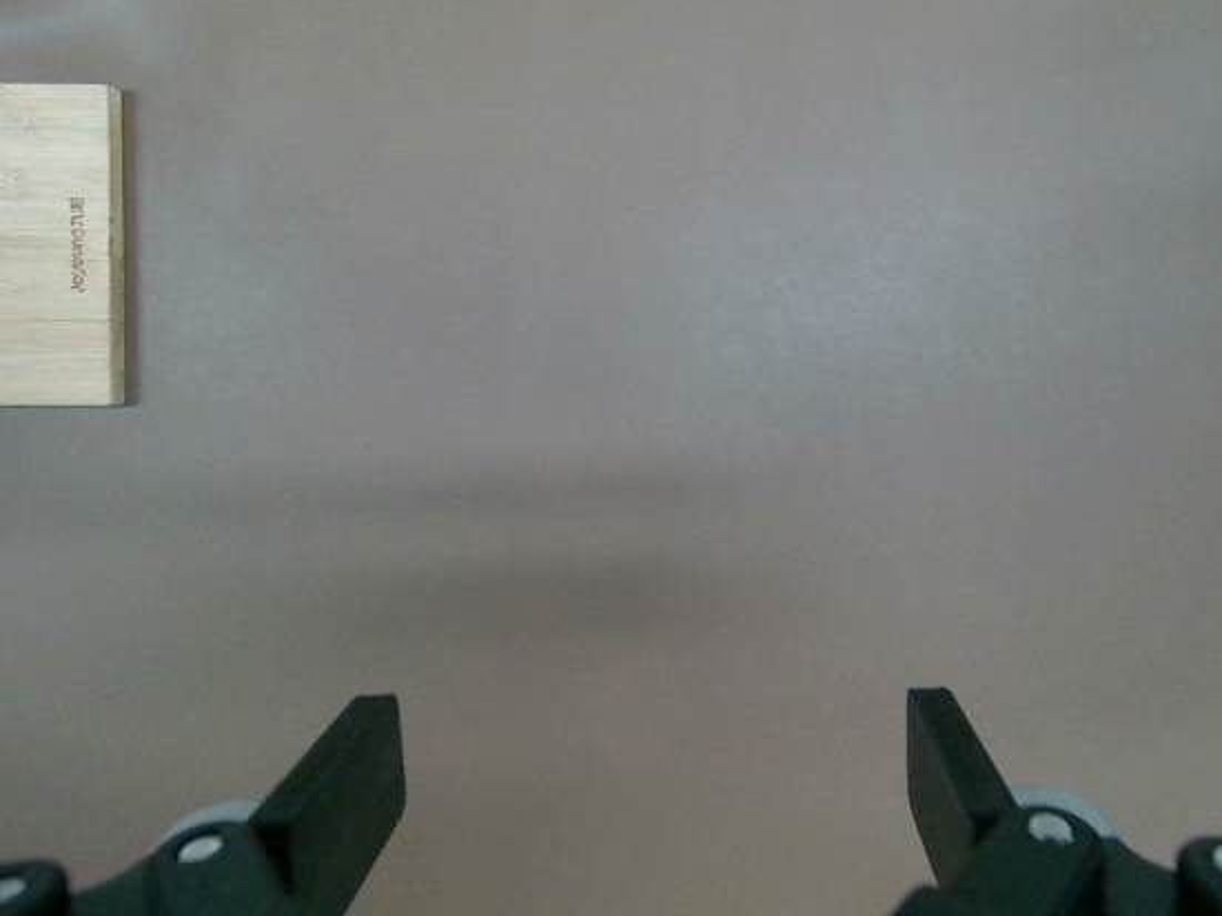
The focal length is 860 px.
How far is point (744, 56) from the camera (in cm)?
63.6
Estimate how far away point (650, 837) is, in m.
0.655
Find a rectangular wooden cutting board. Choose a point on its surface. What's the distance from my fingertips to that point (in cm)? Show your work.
Where the fingertips would meet: pixel (658, 699), depth ~ 16.4 cm
Rectangular wooden cutting board: pixel (60, 129), depth ~ 62.5 cm
Ahead = object depth - fingertip depth = 62.5 - 16.4 = 46.1 cm
Right of the fingertips ~ -47.0 cm
Down from the fingertips ~ -24.9 cm
Distance = sqrt(ahead**2 + right**2 + down**2) = sqrt(46.1**2 + (-47.0)**2 + (-24.9)**2) = 70.4 cm
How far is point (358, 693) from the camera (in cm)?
65.5
